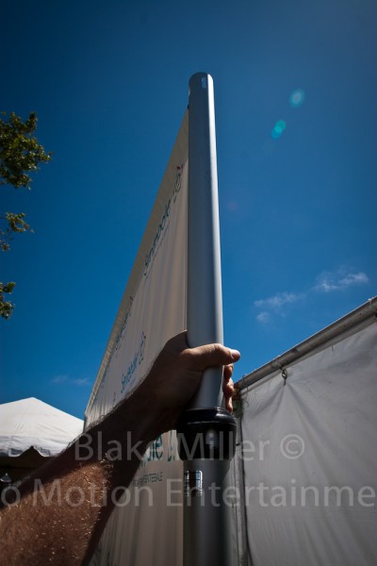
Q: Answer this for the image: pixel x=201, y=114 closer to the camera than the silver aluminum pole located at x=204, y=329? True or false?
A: False.
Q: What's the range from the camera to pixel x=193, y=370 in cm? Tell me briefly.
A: I'd estimate 51.8 centimetres.
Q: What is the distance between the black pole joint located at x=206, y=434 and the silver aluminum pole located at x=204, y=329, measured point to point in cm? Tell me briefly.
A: Roughly 13.4 centimetres in a straight line.
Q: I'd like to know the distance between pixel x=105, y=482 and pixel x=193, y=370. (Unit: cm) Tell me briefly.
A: Close to 17.5 centimetres.
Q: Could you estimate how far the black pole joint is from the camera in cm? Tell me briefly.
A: Approximately 48.1 centimetres.
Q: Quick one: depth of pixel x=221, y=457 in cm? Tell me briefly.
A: Depth: 48.6 centimetres.
